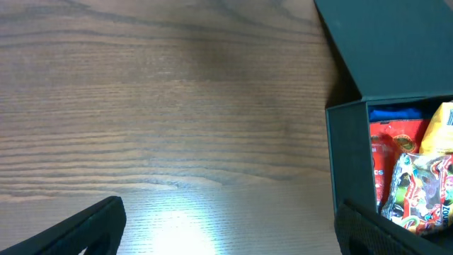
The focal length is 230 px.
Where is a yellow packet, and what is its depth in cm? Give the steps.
Position in the image: (437, 138)
Opposite edges: (436, 111), (436, 153)
Apparent size = 153 - 111 = 42 px
True size ≈ 5.1 cm
Distance = focal length · true size / apparent size = 230 · 5.1 / 42 = 27.9 cm
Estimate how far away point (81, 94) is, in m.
0.297
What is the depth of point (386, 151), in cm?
28.5
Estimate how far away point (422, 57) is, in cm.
28.4
